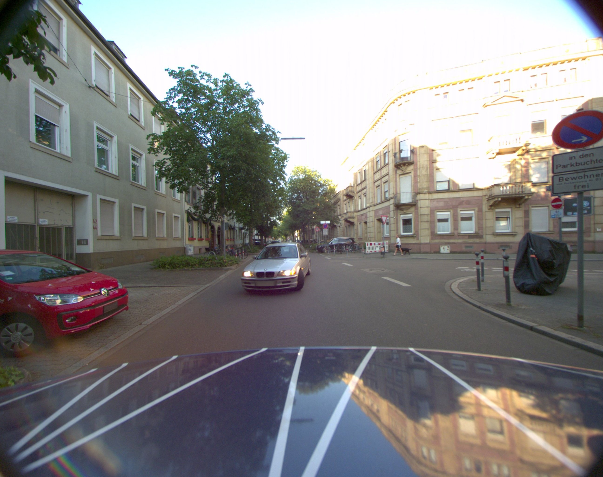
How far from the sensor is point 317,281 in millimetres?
8025

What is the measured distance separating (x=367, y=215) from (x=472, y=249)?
1140 centimetres

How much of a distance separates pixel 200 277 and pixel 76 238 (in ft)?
21.0

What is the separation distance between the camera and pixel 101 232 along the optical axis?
11190 mm

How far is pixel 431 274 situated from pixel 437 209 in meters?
10.8

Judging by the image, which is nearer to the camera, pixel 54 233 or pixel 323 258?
pixel 54 233

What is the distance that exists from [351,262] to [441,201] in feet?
31.9

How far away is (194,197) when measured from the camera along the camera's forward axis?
2273cm

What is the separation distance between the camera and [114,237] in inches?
469

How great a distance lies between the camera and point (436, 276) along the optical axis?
887cm

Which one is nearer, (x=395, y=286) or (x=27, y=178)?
(x=395, y=286)

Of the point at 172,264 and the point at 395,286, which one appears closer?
the point at 395,286

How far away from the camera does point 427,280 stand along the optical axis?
26.4 ft

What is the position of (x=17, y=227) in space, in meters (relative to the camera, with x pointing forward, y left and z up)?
(7.98, 10.76, 0.48)

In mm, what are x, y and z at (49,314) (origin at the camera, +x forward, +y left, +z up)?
(3157, 3773, -1092)

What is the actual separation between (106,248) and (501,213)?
2641 centimetres

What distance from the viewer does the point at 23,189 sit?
26.8 ft

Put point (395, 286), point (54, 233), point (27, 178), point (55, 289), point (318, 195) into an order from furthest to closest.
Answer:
point (318, 195) > point (54, 233) > point (27, 178) > point (395, 286) > point (55, 289)

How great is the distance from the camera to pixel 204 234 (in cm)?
2576

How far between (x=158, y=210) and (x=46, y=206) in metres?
7.09

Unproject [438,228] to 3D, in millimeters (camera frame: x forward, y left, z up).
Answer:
(17690, -11334, 1003)

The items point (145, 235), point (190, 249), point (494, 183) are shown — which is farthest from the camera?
point (190, 249)

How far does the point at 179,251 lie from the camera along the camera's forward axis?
19.2 metres
